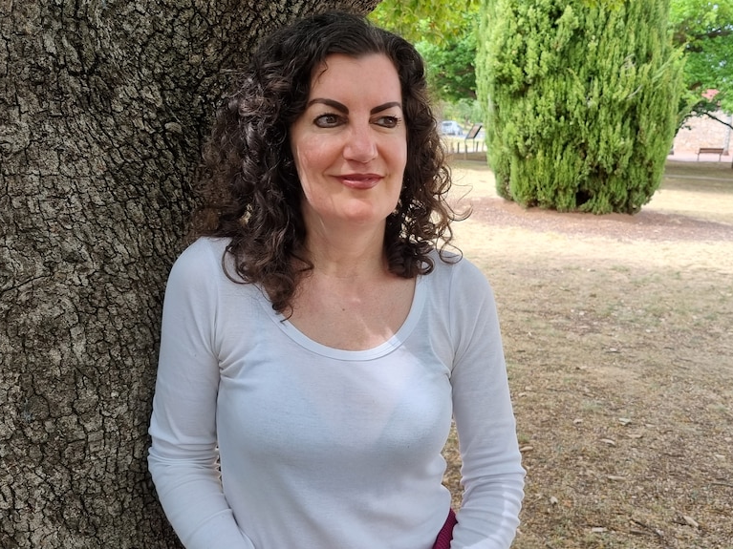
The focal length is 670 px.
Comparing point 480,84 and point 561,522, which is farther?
point 480,84

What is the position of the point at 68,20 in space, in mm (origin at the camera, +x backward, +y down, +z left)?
(-1397, -532, 624)

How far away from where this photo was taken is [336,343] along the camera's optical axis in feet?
4.89

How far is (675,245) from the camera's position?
9.92 metres

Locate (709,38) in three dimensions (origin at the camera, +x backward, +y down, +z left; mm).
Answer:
(-21257, -7562, -10993)

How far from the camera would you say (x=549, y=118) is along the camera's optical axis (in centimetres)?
1140

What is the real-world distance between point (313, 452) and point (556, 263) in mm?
7663

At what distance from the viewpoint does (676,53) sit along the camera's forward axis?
11193 millimetres

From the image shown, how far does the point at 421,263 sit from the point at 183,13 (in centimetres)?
80

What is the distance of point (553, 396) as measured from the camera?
4449 millimetres

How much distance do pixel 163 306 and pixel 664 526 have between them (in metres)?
2.63

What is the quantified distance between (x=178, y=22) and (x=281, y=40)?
0.24m

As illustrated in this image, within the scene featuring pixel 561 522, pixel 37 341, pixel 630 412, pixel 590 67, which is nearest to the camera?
pixel 37 341

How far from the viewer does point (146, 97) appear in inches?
59.7

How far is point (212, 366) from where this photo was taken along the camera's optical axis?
56.6 inches

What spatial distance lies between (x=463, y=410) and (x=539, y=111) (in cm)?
1065

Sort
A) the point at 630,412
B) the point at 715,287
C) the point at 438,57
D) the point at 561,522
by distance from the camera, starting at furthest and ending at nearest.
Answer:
the point at 438,57 → the point at 715,287 → the point at 630,412 → the point at 561,522

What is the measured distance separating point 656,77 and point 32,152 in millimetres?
11559

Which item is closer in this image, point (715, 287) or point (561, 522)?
point (561, 522)

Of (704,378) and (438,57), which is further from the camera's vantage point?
(438,57)

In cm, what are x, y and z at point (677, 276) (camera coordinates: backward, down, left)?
(-789, 2, -369)

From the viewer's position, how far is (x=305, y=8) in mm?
1722

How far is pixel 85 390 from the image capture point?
1460 millimetres
